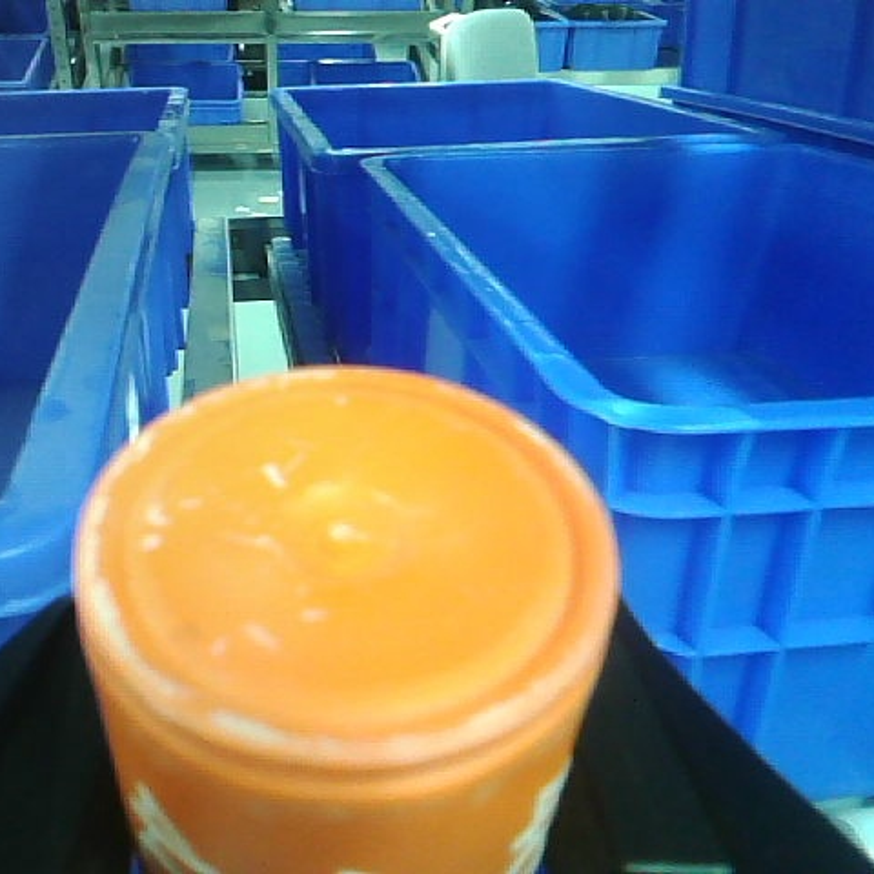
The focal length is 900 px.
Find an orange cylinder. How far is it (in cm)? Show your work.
Pixel: (343, 563)
Opposite edges: (79, 619), (614, 619)
Apparent size = 614 - 79 = 535 px
Physical size: about 4.6 cm
Depth = focal length * physical size / apparent size = 900 * 4.6 / 535 = 7.7 cm
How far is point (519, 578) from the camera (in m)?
0.08
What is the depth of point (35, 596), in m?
0.18
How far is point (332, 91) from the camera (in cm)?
91.4
